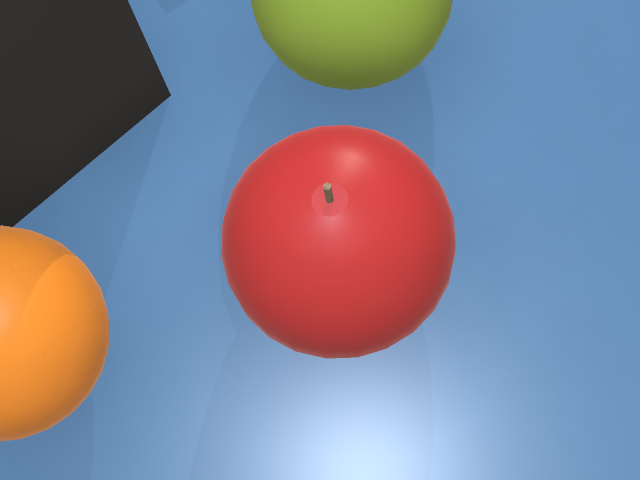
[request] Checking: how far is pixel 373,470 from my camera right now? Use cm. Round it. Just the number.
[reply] 36
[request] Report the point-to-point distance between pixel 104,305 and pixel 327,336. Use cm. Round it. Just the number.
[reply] 8
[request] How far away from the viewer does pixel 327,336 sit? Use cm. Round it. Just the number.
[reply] 33
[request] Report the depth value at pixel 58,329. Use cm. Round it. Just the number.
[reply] 33
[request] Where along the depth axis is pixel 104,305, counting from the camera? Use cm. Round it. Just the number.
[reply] 36
